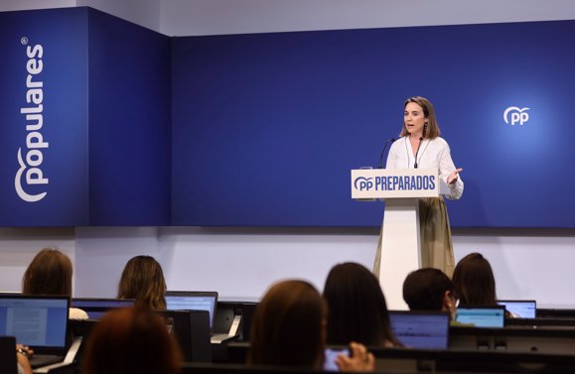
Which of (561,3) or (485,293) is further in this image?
(561,3)

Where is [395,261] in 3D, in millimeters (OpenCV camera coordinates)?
(656, 451, 5657)

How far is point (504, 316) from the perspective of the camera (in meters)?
3.96

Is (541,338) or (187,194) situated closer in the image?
(541,338)

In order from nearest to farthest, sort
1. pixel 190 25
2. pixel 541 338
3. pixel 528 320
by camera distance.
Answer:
pixel 541 338, pixel 528 320, pixel 190 25

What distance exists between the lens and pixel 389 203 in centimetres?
575

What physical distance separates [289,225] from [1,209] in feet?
8.37

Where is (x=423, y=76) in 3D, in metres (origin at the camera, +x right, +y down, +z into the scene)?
(1.21, -0.98, 8.34)

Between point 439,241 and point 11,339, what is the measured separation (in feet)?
12.6

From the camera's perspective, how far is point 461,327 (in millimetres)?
3242

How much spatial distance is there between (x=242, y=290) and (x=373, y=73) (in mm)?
2423

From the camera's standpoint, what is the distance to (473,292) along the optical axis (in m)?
4.32

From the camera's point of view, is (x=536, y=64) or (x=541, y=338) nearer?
(x=541, y=338)

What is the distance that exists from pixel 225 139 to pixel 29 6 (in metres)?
2.14

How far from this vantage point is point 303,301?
211 centimetres

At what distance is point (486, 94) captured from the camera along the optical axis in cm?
822

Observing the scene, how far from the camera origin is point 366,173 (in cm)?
567

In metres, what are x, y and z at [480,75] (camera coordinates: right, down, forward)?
(1.70, -0.98, 8.24)

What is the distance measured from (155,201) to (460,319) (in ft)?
16.7

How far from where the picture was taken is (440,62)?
8316mm

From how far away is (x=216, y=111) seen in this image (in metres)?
8.83

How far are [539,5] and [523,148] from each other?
53.2 inches

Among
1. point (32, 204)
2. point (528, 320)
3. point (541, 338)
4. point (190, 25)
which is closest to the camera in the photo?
point (541, 338)
